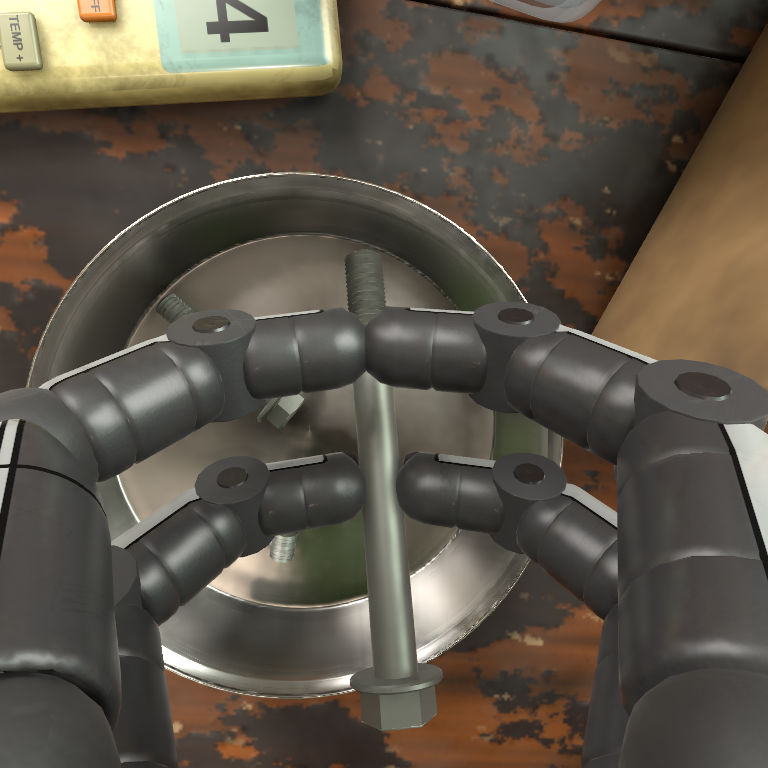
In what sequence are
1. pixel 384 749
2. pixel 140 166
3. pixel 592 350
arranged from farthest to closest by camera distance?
pixel 384 749 → pixel 140 166 → pixel 592 350

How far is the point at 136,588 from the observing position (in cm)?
9.7

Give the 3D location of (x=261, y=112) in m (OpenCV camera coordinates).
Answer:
(-0.040, -0.090, 0.182)

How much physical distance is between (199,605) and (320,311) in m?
0.121

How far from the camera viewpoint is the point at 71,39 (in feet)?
0.515

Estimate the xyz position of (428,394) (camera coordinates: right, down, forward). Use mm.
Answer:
(15, 4, 187)

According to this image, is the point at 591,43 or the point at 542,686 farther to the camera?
the point at 542,686

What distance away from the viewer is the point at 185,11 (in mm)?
159

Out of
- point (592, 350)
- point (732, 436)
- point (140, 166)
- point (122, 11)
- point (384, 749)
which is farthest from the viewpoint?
point (384, 749)

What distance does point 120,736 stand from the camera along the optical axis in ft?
0.244

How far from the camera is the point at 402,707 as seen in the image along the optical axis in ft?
0.366

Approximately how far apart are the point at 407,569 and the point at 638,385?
0.222 ft

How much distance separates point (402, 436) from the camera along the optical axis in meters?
0.188

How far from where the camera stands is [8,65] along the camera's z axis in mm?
153

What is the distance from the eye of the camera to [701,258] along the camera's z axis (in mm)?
161

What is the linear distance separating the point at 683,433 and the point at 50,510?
75 mm

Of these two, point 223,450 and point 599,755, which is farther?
point 223,450

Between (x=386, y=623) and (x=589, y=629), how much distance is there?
0.135 meters

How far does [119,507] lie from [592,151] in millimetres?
200

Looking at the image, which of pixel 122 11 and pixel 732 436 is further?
pixel 122 11

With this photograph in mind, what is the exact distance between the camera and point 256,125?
183 mm

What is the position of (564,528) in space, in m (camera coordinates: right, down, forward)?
(0.035, 0.028, 0.108)

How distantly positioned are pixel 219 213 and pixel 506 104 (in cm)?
10.7
